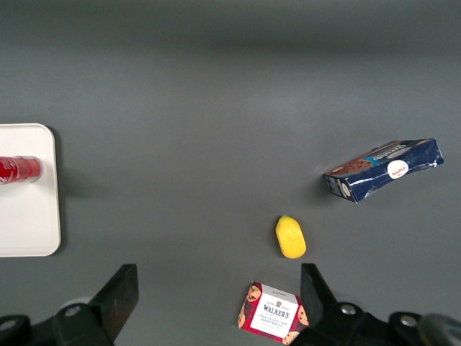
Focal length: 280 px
Which edge should a side-to-side scan start from, right or left, if the bottle located at column 18, row 169 is meant to come after the lemon located at column 289, row 236?
Right
Between the bottle located at column 18, row 169 and the image centre, which has the smaller pixel x-coordinate, the centre or the object?
The object
